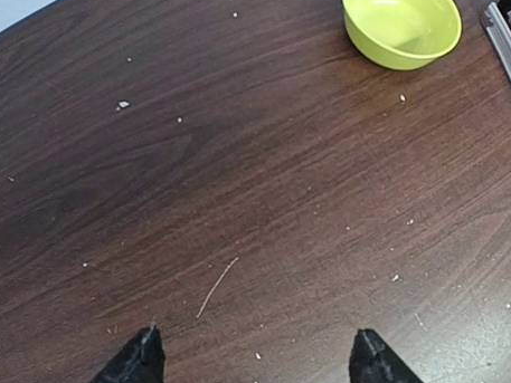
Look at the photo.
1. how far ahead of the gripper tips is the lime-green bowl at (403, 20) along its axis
About 30.4 centimeters.
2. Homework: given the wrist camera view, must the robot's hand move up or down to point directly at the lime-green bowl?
Up.
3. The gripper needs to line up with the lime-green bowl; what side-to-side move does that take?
Right: 14.7 centimeters.
